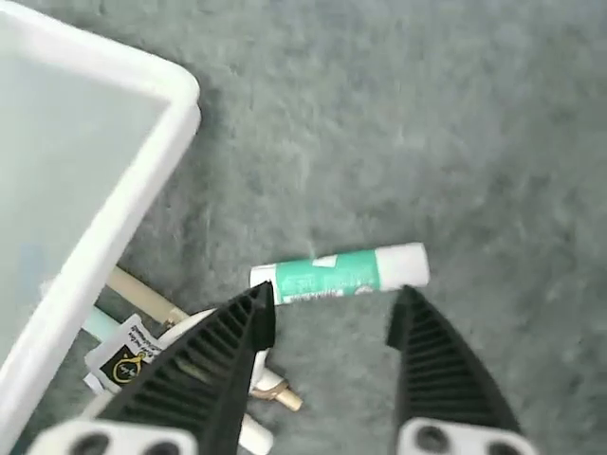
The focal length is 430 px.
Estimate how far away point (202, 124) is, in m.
0.238
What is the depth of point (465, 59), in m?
0.225
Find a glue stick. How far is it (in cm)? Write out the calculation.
Location: (386, 267)
Edges: (336, 254), (342, 295)
Size in pixels = sqrt((342 - 336)**2 + (295 - 254)**2) = 41 px
Real size ~ 1.9 cm
Distance from the camera = focal length * real size / size in pixels = 430 * 1.9 / 41 = 19.9 cm
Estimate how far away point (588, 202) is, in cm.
20.3
